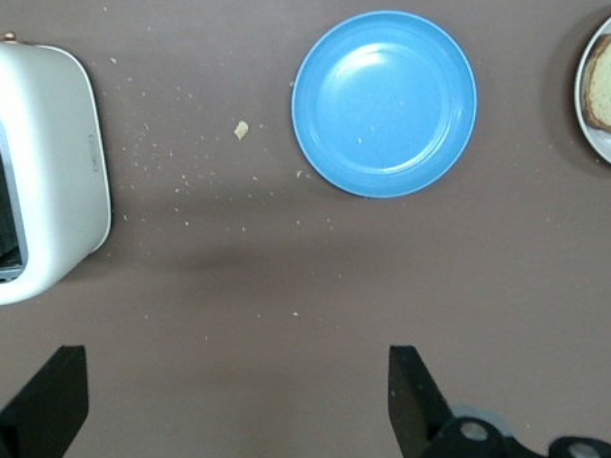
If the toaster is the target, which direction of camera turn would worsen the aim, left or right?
Right
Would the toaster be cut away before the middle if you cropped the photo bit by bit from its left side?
Yes
